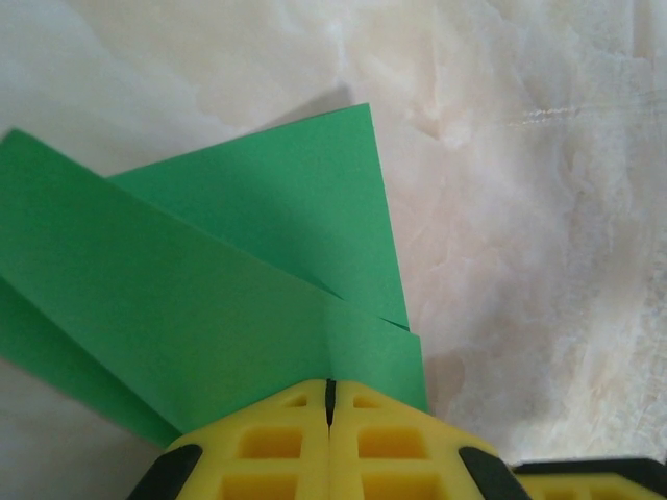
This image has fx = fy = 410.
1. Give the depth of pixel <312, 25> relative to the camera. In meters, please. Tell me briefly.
I'd say 0.081 metres.
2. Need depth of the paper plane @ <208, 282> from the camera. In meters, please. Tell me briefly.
0.071 metres.
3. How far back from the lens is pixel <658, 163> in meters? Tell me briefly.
I'd estimate 0.231 metres.
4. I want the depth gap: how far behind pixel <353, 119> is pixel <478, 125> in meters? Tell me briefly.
Pixel <478, 125> sits 0.032 metres further back.
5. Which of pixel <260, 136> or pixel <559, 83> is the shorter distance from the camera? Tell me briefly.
Pixel <260, 136>.
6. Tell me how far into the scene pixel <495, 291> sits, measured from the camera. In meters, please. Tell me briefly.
Close to 0.138 metres.
